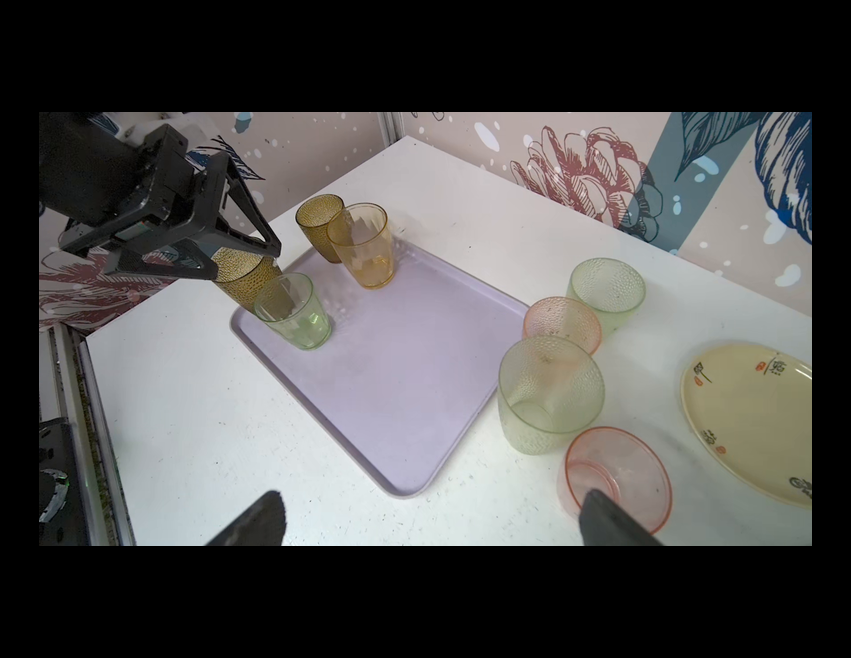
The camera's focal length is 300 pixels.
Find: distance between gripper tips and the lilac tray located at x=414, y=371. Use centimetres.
28.5
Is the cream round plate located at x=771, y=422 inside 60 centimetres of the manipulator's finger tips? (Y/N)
Y
